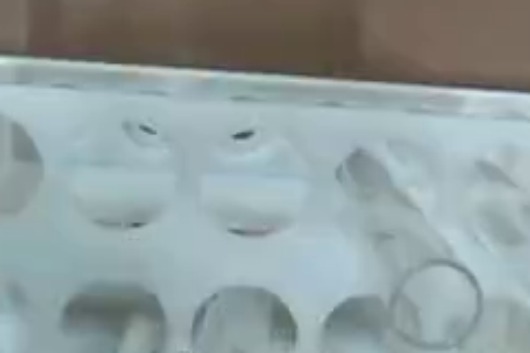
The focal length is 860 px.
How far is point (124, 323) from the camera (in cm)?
18.7
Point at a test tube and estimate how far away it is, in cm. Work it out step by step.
Position in the image: (429, 287)
Edges: (383, 162), (450, 347)
Apparent size = √((450 − 383)² + (347 − 162)²) = 197 px
Actual size ≈ 4.3 cm
Distance = focal length × actual size / apparent size = 860 × 4.3 / 197 = 18.8 cm
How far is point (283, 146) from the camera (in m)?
0.184
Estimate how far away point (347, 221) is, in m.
0.183
